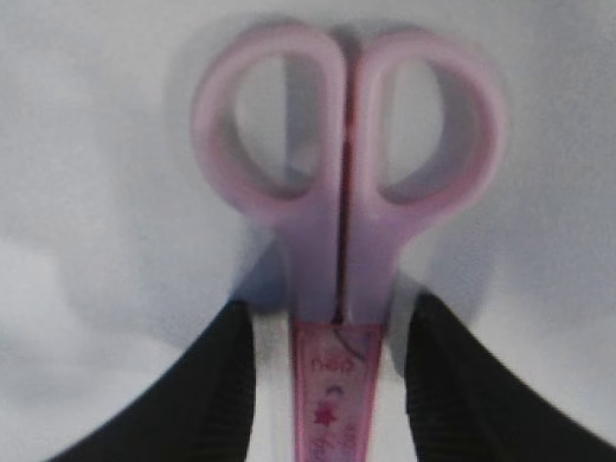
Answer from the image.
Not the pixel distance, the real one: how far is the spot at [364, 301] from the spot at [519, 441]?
Around 4.5 centimetres

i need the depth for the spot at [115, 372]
Around 12.6 centimetres

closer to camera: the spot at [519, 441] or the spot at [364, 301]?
The spot at [519, 441]

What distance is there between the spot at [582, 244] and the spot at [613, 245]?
Around 0.6 centimetres

